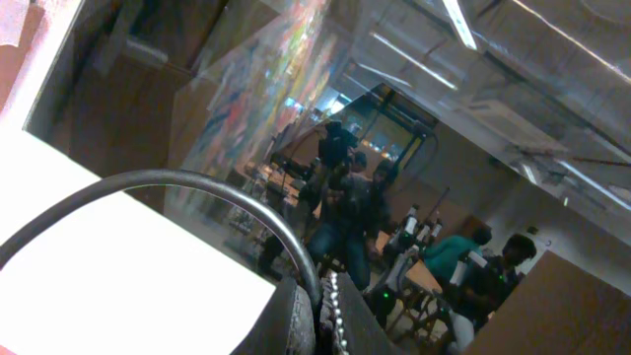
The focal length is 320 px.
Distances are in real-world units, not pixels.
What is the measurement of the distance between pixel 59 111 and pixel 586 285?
1.62 meters

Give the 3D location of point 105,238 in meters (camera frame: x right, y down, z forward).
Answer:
(-0.403, 0.114, 0.602)

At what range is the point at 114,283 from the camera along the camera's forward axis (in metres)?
0.61

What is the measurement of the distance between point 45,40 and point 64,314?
502mm

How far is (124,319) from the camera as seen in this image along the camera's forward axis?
24.29 inches

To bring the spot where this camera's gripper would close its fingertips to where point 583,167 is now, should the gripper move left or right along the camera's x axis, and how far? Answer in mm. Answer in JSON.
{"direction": "right", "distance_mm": 2310}

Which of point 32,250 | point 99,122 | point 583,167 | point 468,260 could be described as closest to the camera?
point 32,250

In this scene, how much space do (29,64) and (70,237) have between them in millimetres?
309

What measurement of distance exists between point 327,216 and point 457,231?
3.471 ft

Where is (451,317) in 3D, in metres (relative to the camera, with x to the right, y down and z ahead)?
(1.051, 1.097, 2.508)

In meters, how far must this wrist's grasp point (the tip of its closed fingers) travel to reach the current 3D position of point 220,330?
0.62

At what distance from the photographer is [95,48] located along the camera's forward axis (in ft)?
2.06

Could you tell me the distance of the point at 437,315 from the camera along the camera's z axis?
8.398 ft

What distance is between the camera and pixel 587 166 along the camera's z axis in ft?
9.05

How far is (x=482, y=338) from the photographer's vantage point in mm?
1369

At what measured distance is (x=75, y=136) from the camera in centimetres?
65.2

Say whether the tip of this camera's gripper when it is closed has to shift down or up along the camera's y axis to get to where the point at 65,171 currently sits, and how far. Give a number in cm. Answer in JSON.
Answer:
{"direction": "up", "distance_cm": 4.6}

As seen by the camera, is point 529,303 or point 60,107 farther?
point 529,303

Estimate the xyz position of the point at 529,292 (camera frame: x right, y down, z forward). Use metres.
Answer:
(0.874, 0.471, 1.305)

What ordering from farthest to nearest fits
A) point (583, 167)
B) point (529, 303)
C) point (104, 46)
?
point (583, 167) → point (529, 303) → point (104, 46)

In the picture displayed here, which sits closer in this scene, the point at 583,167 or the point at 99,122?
the point at 99,122

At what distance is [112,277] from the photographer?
60.9 centimetres

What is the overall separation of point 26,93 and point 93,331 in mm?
459

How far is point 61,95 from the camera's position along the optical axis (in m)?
0.61

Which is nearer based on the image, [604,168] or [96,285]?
[96,285]

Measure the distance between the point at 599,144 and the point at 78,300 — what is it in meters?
3.59

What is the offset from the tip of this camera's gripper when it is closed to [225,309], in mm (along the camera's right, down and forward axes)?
(-177, 220, 521)
